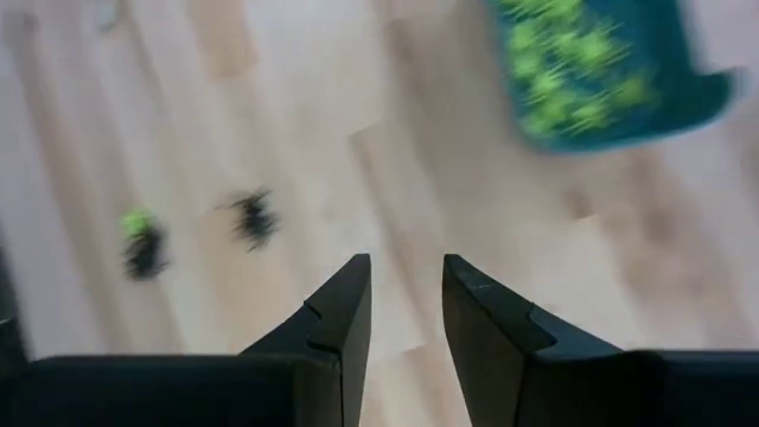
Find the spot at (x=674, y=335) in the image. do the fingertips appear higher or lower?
Higher.

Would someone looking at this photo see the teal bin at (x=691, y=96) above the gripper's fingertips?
Yes.

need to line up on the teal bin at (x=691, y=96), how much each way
15.8 cm right, 4.1 cm up.

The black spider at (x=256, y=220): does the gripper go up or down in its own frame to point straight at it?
Down.

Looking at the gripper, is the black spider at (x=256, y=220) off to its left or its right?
Left.

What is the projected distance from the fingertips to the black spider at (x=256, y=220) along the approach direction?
16.9 cm.

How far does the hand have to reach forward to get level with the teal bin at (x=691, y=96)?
11.8 cm.

